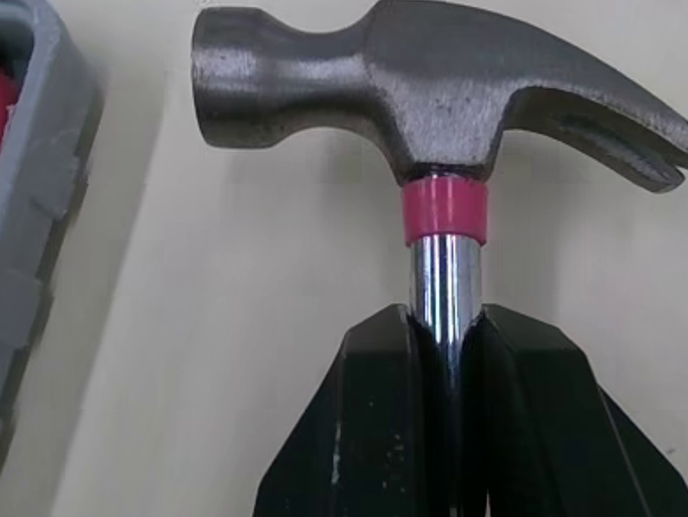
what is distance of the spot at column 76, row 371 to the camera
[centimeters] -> It's about 12.8cm away.
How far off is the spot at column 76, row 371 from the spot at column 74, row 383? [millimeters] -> Somewhere around 2mm.
